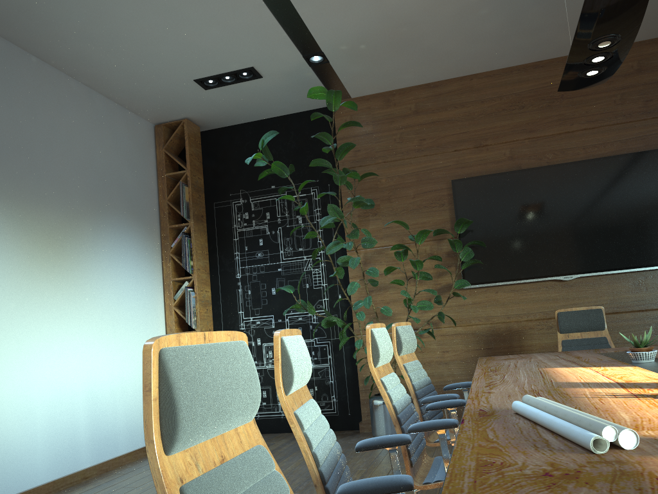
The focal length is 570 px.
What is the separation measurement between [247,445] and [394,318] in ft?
16.4

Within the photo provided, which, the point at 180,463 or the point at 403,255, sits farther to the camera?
the point at 403,255

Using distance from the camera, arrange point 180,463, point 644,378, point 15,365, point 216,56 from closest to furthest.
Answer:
point 180,463, point 644,378, point 15,365, point 216,56

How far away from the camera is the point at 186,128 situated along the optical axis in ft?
21.6

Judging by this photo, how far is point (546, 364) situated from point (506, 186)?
115 inches

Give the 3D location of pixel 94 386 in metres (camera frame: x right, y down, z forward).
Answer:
(-2.16, 1.04, 5.25)

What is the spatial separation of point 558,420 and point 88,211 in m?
5.04

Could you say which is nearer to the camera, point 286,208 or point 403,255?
point 403,255

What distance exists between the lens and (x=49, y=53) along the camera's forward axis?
4.96m

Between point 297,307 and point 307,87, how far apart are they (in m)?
2.35

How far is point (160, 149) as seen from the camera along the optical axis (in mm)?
6669

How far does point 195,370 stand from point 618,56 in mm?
3273

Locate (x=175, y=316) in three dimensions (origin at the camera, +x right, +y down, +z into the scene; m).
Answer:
(-1.75, 0.49, 6.49)

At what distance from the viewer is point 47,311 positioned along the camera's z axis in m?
4.80

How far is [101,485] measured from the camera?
15.5 ft

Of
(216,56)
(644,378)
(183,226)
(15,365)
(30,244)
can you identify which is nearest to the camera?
(644,378)

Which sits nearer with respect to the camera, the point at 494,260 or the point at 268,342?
the point at 494,260

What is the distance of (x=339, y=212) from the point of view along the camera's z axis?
5022 millimetres

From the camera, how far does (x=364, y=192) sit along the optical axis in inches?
250

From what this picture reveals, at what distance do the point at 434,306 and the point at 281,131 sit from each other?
108 inches

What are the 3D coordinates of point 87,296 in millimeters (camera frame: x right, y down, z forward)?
(-2248, 212, 5288)

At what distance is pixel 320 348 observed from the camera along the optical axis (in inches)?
254

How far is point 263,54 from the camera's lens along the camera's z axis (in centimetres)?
530
